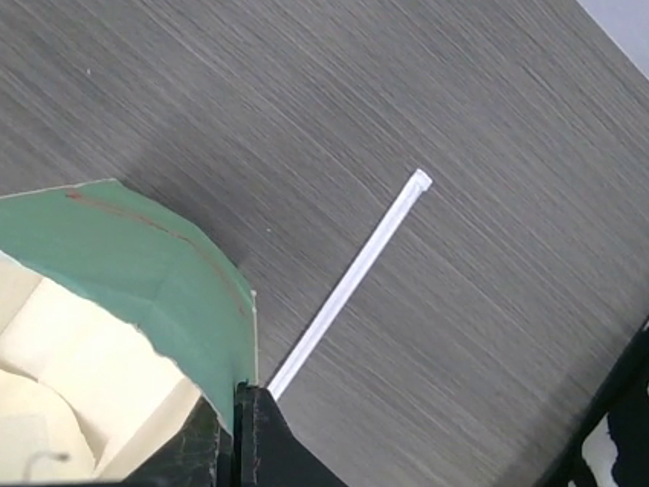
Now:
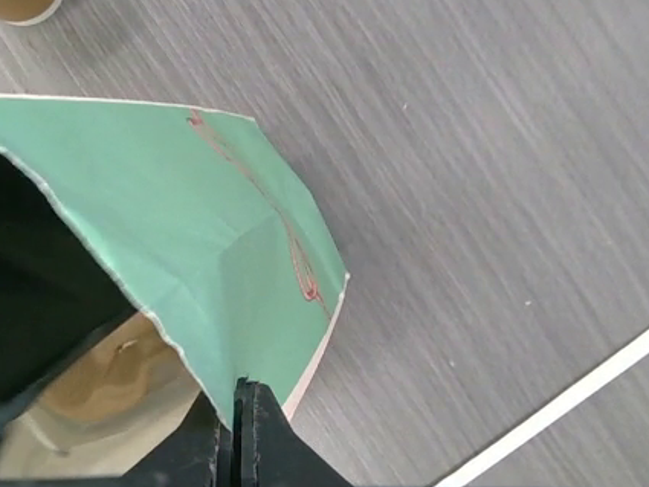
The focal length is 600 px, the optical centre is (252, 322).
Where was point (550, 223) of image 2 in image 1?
[265, 149]
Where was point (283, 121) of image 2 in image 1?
out of view
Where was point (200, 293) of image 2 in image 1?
moved
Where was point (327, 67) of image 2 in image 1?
out of view
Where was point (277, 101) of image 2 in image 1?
out of view
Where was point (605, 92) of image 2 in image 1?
[275, 8]
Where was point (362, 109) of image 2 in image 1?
[47, 86]
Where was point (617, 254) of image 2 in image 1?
[334, 160]
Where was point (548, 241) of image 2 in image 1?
[269, 167]
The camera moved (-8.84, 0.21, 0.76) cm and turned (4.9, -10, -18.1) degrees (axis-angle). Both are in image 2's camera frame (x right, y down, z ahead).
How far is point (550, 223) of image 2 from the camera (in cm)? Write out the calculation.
Same point in image 1: (265, 149)
Lens distortion: small
Corrected for the turn = (265, 149) rotated by (-4.9, 10, 18.1) degrees = (414, 228)
Parallax in x = 414 − 550 = -136 px
Pixels from centre = 414 − 252 = 162 px
Depth = (focal length × move right − pixels from centre × move ahead) / parallax = (600 × (-8.84) − 162 × 0.76) / (-136) = (-5304 − 123.12) / (-136) = -5427.12 / (-136) = 39.9 cm
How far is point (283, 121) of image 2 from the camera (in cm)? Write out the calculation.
Same point in image 1: out of view, so can't triangulate
Estimated depth ≈ 40.2 cm
